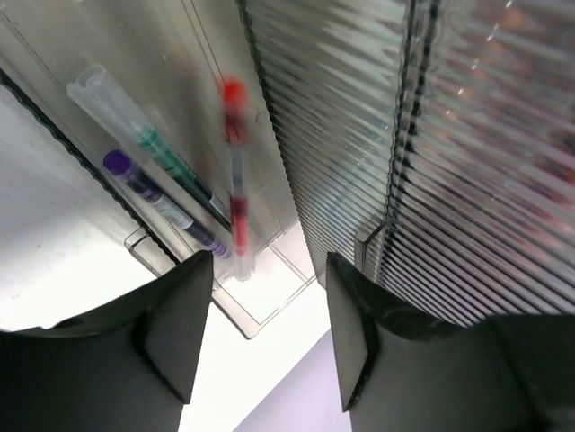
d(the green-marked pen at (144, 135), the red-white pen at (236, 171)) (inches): 3.1
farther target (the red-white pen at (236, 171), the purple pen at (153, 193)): red-white pen
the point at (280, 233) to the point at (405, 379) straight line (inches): 9.6
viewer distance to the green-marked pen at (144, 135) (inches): 5.4
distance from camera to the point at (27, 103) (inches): 4.7
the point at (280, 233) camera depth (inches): 11.8
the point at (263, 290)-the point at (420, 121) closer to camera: point at (420, 121)
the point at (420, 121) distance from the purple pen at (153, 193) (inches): 4.8
